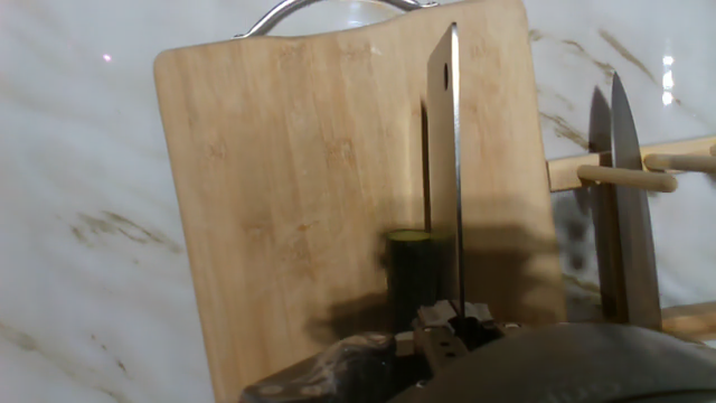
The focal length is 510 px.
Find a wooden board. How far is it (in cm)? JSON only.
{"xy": [292, 115], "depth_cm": 32.0}
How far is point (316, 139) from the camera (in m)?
0.32
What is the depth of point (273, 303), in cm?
33.0
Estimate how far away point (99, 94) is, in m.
0.34
